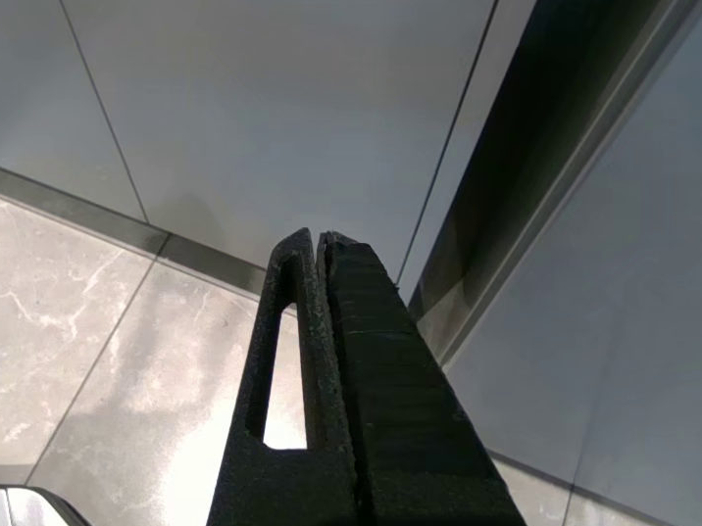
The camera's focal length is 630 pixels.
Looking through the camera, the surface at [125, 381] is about 82.8 cm away.
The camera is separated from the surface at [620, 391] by 53.7 cm.
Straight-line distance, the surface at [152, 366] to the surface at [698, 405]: 62.9 cm.
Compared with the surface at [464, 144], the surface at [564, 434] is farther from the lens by 21.4 cm.
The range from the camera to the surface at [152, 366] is 84.0 cm.
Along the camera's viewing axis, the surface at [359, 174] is 54.7 cm out.
